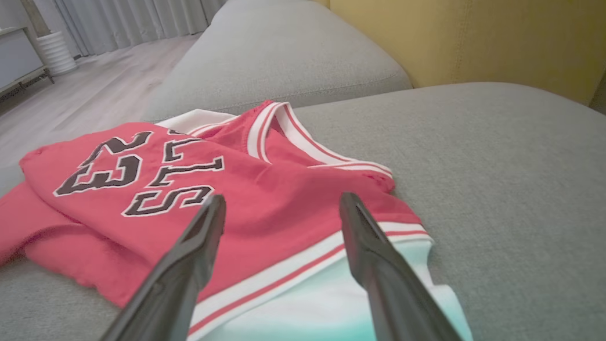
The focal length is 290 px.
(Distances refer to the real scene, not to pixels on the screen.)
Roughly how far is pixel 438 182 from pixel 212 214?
0.192 metres

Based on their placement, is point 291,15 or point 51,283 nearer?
point 51,283

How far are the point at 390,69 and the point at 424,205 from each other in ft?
1.394

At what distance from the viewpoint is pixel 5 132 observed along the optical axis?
5.189ft

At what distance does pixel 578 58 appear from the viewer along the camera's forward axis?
0.492 meters

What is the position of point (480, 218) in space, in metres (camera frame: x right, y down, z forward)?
(0.118, 0.032, 0.198)

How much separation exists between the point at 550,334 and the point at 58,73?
3.668 m

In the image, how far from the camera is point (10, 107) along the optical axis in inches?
78.31

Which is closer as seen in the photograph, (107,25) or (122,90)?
(122,90)

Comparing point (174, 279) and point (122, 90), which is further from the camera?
point (122, 90)

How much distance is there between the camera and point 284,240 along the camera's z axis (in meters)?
0.182

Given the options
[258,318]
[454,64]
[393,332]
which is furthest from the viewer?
[454,64]

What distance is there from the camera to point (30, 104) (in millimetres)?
1953

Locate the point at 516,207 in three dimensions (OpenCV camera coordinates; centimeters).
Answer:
(14.5, 2.6, 20.4)

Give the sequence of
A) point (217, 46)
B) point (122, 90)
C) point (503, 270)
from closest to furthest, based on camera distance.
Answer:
point (503, 270), point (217, 46), point (122, 90)

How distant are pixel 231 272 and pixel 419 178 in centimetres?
15.9

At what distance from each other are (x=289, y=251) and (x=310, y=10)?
1.083 m

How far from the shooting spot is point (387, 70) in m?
0.562

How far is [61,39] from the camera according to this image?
8.423 feet

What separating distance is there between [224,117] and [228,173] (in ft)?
0.490

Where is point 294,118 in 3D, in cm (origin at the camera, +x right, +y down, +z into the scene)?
(-1.0, -5.7, 31.8)

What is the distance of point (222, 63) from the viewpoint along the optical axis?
64.3 centimetres

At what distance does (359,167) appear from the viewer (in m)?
0.220
